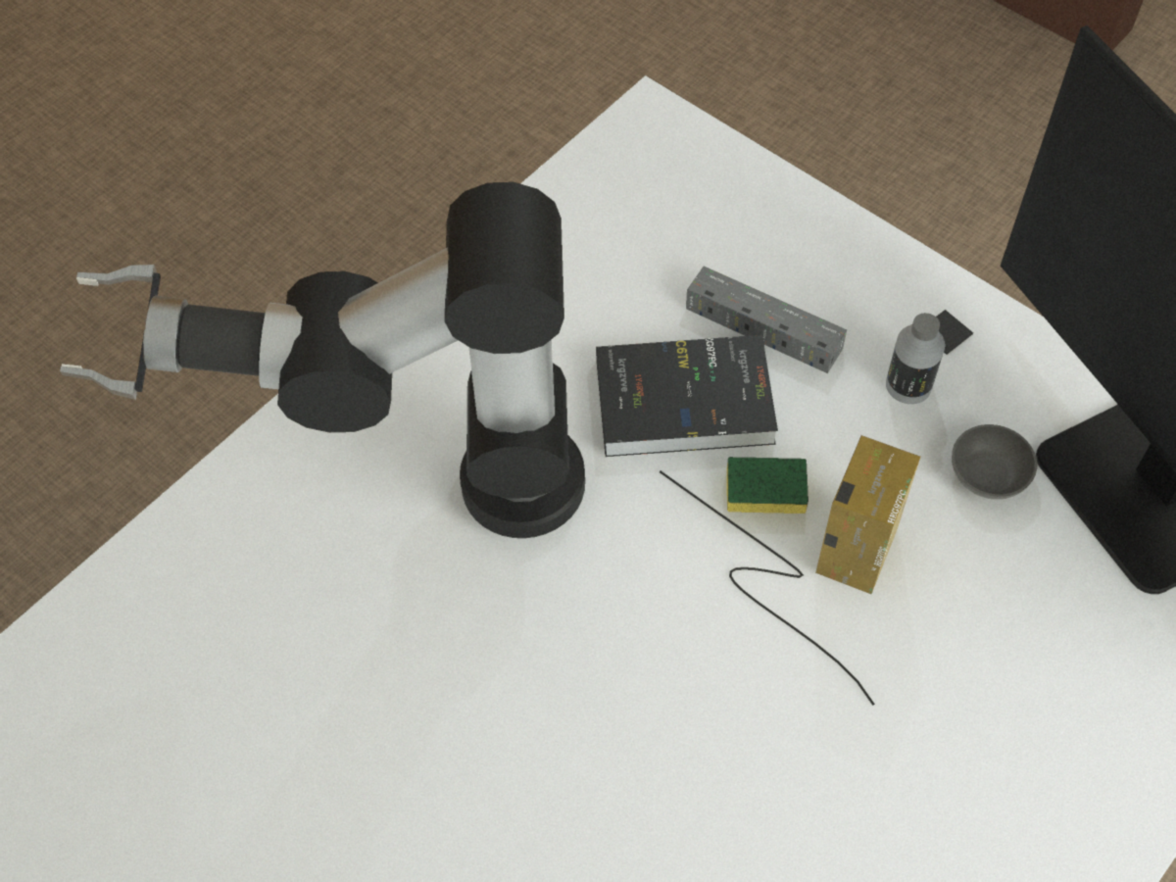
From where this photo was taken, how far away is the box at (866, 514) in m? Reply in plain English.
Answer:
Around 1.56 m.
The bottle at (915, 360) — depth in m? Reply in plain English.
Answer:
Around 1.74 m.
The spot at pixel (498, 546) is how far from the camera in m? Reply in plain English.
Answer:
Somewhere near 1.73 m.
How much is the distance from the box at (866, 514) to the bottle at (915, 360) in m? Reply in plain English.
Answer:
I get 0.27 m.
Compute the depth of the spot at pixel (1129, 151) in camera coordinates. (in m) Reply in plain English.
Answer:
Roughly 1.51 m from the viewpoint.
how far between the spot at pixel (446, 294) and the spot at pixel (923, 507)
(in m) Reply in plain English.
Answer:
approx 0.65 m
